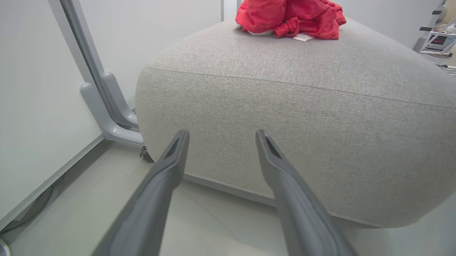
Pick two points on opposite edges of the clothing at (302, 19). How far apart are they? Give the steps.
Real size ≈ 21.2 cm
Endpoints: (236, 19), (345, 19)
Size in pixels = 345 − 236 = 109 px
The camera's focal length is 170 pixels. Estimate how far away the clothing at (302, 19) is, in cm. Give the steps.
Distance from the camera = focal length × real size ÷ size in pixels = 170 × 21.2 ÷ 109 = 33.1 cm
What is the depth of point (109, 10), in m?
0.483
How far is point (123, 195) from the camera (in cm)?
45.6
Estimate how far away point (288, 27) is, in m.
0.294
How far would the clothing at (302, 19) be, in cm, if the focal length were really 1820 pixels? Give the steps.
Distance from the camera = focal length × real size ÷ size in pixels = 1820 × 21.2 ÷ 109 = 354.0 cm
